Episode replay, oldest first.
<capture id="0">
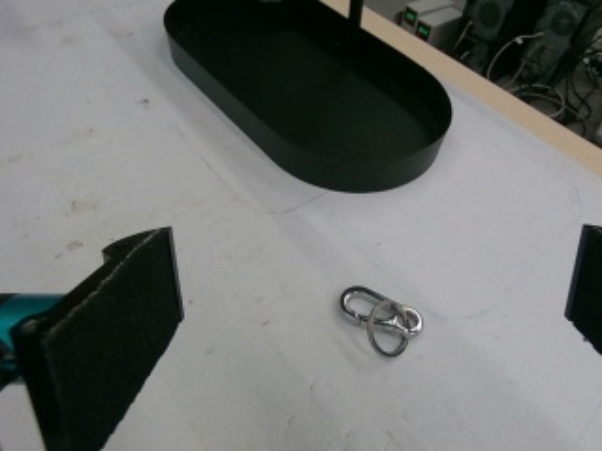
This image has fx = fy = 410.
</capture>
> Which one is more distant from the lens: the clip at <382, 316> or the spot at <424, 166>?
spot at <424, 166>
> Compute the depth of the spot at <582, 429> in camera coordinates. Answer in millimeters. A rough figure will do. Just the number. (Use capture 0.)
201
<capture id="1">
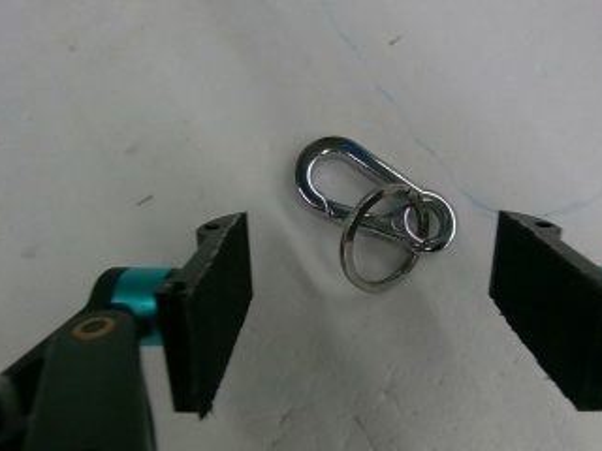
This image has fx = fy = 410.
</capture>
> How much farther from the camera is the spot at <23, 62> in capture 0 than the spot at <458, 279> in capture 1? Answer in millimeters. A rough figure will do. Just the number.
250
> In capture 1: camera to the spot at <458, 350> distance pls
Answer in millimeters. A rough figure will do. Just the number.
122
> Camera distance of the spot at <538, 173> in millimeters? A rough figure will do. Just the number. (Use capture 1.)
129
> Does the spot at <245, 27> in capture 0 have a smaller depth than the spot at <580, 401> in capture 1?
No
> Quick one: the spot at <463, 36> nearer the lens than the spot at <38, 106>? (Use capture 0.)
No
